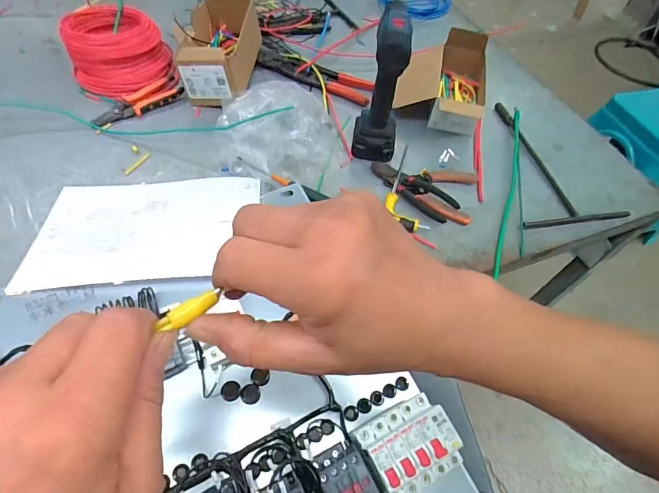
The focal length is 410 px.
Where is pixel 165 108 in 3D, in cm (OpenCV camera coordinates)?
(-29.7, -24.9, 74.2)

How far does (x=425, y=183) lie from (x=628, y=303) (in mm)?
977

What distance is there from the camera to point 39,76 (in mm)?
764

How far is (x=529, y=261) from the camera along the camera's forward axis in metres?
0.630

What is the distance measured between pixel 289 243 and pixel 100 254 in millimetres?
446

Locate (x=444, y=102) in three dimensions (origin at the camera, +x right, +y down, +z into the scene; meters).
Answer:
(0.217, -0.272, 0.776)

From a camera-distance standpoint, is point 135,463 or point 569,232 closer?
point 135,463

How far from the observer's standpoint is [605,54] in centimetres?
228.8

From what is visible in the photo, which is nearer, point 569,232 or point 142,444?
point 142,444

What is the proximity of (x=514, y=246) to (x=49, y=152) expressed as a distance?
735 millimetres

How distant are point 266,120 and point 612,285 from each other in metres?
1.202

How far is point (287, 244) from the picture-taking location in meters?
0.188

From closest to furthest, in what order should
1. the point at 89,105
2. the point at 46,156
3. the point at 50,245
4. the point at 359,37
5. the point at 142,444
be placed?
the point at 142,444, the point at 50,245, the point at 46,156, the point at 89,105, the point at 359,37

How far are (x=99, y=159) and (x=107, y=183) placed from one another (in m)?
0.053

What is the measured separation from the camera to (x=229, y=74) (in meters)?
0.704

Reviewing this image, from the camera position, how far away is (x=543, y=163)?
0.741 meters

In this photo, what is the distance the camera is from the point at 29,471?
0.433 ft

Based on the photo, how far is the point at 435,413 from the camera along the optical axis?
42.4 centimetres

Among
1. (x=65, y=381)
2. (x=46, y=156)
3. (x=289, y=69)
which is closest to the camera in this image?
(x=65, y=381)

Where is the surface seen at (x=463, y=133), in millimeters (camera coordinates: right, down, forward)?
(248, -211, 765)

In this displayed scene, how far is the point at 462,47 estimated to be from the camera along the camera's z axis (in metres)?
0.819

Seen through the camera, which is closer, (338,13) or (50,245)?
(50,245)

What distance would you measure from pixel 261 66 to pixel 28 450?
2.709 feet
